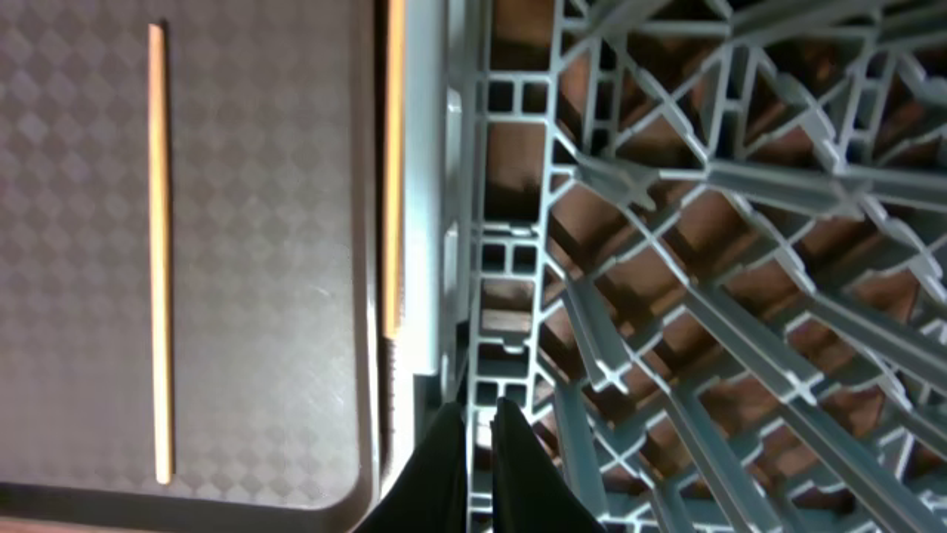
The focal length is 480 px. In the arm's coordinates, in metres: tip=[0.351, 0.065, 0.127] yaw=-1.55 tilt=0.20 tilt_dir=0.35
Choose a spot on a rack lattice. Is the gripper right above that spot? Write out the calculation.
Rack lattice: pixel (694, 224)
Going straight down, the gripper lands at: (488, 278)
Error right in the picture ≈ 0.090 m
Error up in the picture ≈ 0.024 m
Picture right, in the arm's axes = (cos(yaw), sin(yaw)) = (cos(-1.55), sin(-1.55)) = (0.021, -1.000)
Picture up, in the arm's axes = (-sin(yaw), cos(yaw)) = (1.000, 0.021)
Move = error right × picture right + error up × picture up = 0.090 × (0.021, -1.000) + 0.024 × (1.000, 0.021) = (0.026, -0.089) m
Goal = tip + move = (0.351, 0.065) + (0.026, -0.089) = (0.377, -0.024) m
Length of the move = √(0.026² + (-0.089)²) = 0.093 m
Lined up (within 0.02 m)? 0.093 ≥ 0.02, so no
